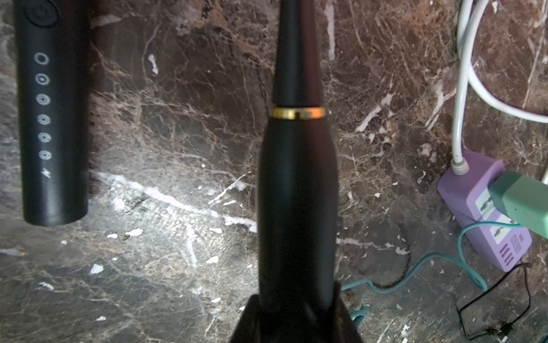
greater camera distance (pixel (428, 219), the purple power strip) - pixel (428, 219)
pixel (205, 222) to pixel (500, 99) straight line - 11.5 in
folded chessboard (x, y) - no folded chessboard in view
